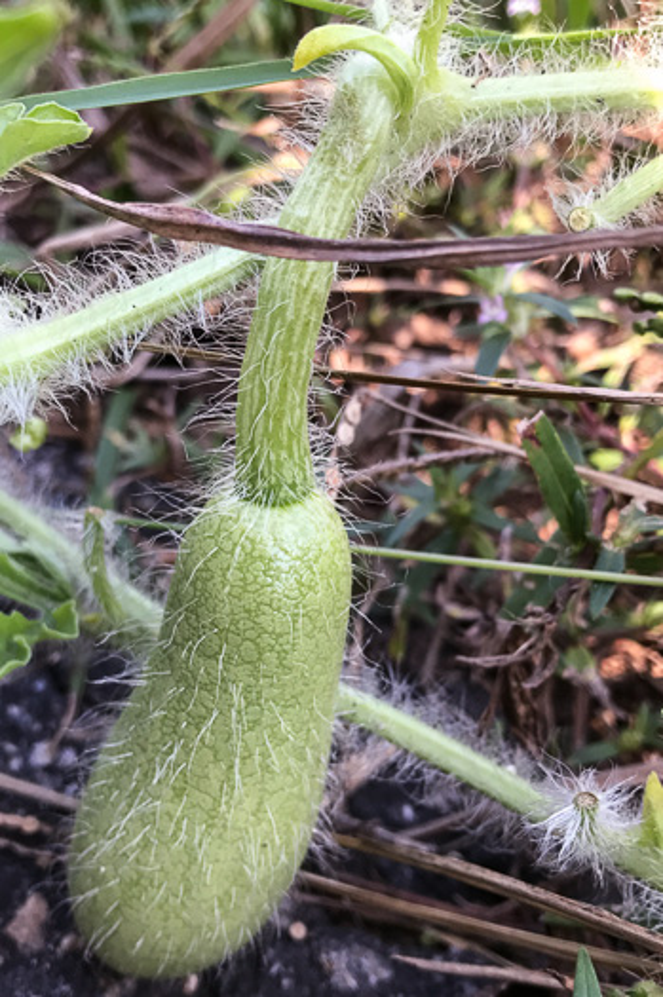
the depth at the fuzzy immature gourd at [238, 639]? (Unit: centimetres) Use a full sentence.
From where the picture was taken, the fuzzy immature gourd at [238, 639] is about 13.5 centimeters away.

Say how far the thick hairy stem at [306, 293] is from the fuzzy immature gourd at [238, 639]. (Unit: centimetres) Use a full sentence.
Taking depth into account, the thick hairy stem at [306, 293] and the fuzzy immature gourd at [238, 639] are 3.1 centimeters apart.

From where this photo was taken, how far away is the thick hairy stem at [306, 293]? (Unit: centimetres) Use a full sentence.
The picture puts the thick hairy stem at [306, 293] at a depth of 12.7 centimeters.

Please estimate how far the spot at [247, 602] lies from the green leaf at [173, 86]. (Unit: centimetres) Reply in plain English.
Straight-line distance, the spot at [247, 602] to the green leaf at [173, 86]: 5.6 centimeters.

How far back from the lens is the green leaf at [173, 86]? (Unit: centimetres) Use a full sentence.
The picture puts the green leaf at [173, 86] at a depth of 15.5 centimeters.

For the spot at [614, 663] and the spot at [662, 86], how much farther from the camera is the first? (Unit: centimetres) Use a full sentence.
Behind the spot at [662, 86], at a greater camera distance, sits the spot at [614, 663], by 4.0 centimeters.

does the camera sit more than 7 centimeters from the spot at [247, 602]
Yes.

